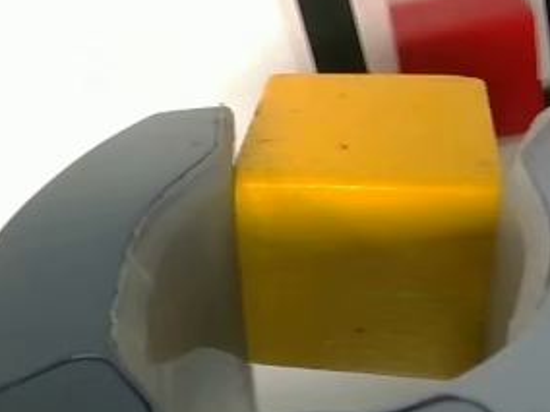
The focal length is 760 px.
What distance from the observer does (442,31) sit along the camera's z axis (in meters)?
0.227

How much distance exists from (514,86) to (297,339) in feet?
0.467

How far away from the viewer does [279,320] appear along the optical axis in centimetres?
12.0

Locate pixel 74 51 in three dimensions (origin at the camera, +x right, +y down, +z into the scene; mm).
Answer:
(-73, -57, 271)

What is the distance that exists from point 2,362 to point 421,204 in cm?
6.0

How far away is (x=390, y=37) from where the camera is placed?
0.262 meters

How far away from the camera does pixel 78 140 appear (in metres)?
0.290

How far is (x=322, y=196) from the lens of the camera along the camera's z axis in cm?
10.9

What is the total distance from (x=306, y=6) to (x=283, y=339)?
0.540 ft

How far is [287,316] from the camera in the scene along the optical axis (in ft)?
0.391

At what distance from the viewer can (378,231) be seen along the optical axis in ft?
0.360

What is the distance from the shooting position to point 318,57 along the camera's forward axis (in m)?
0.268

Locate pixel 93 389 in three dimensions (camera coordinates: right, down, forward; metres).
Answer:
(-0.017, 0.018, 0.072)

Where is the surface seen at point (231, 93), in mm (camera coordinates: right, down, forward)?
(-16, -41, 277)

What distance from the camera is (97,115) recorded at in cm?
28.4
